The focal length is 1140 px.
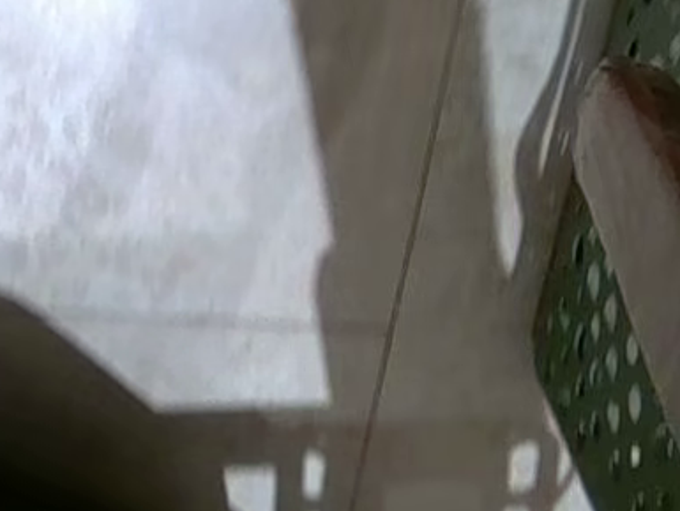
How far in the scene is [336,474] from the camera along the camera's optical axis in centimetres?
75.3

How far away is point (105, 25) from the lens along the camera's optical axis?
0.58 m

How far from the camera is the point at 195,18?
590mm

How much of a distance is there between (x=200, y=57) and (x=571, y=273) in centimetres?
23.3

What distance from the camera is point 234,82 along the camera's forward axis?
0.61 meters

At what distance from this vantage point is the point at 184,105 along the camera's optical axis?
2.006 ft

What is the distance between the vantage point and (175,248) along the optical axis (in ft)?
2.14

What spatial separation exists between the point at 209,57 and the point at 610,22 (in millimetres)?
213

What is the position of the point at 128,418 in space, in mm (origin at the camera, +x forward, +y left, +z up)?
(700, 131, -100)

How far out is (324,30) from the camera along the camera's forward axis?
61.0cm

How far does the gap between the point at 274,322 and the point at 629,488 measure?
207 mm

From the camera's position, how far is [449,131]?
2.146 ft

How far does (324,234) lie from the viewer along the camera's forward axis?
668 mm

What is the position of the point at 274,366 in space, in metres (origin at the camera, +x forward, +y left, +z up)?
(0.704, 0.042, -0.066)

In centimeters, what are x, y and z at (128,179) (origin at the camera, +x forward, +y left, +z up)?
(62.4, 11.8, 4.2)

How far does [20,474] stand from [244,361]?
16.0 cm

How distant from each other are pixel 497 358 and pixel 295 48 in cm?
23.9

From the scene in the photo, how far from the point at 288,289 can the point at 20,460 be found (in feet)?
0.66
